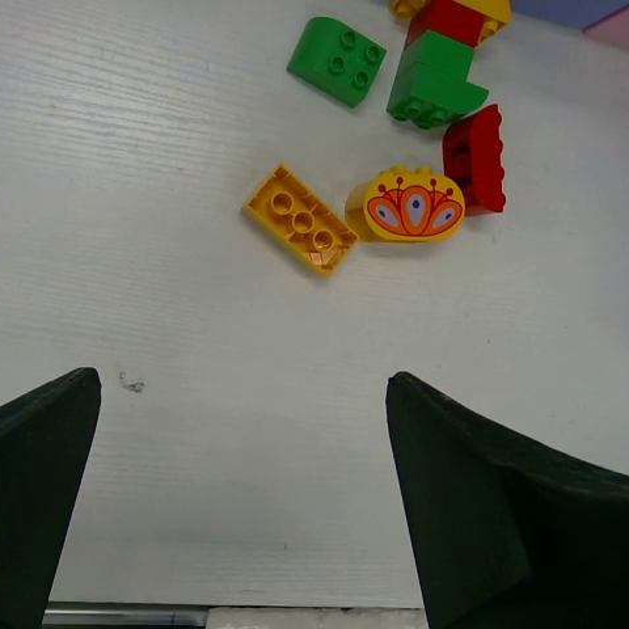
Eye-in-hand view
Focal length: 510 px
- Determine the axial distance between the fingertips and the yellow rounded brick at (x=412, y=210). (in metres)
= 0.152
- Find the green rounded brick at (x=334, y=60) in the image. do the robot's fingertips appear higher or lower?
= lower
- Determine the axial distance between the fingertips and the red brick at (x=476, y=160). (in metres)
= 0.179
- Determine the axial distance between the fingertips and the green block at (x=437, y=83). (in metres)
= 0.204
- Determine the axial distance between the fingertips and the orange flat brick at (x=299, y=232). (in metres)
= 0.140
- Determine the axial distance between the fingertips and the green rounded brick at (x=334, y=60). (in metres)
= 0.212
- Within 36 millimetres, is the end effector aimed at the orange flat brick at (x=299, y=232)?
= no
